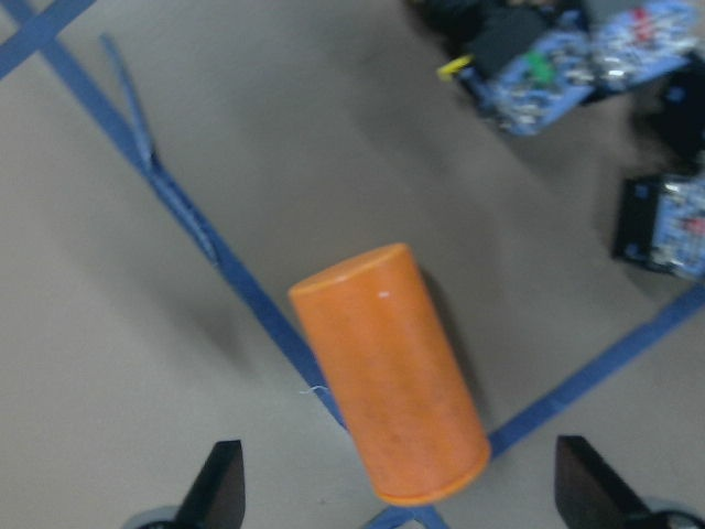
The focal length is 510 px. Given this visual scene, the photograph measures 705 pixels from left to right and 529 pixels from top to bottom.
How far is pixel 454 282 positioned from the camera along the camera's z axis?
8.12 inches

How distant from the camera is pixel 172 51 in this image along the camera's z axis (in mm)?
197

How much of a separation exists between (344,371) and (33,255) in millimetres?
135

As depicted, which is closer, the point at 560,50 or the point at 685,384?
the point at 560,50

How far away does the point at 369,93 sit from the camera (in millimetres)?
199

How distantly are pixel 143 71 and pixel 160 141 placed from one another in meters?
0.027

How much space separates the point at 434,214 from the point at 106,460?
0.558 ft

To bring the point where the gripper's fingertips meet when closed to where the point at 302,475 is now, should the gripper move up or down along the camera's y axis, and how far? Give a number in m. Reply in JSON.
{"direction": "down", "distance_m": 0.030}

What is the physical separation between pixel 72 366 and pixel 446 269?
0.158m

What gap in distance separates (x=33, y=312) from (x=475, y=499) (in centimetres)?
19.8

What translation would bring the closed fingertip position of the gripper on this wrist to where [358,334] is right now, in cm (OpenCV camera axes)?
(-1.1, -3.5, 1.0)

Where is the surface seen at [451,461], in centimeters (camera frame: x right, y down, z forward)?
(3.3, 6.6, 17.4)

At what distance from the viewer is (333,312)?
171mm

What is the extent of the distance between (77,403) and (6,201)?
0.284 ft

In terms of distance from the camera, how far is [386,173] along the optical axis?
20.2cm

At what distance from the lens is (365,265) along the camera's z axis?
16.9cm

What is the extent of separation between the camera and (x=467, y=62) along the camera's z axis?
0.177 meters

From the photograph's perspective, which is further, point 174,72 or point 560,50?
point 174,72

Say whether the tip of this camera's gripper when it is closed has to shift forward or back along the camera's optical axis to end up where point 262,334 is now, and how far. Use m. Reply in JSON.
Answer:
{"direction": "forward", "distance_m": 0.048}

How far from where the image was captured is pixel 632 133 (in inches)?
8.01

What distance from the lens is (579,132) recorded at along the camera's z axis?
0.665 ft

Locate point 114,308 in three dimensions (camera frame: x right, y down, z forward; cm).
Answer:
(-9.8, 1.7, 20.7)

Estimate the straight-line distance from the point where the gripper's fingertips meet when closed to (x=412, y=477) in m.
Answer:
0.021

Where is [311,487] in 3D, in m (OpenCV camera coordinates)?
(-0.019, 0.093, 0.216)

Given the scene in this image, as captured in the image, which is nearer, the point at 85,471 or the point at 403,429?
the point at 403,429
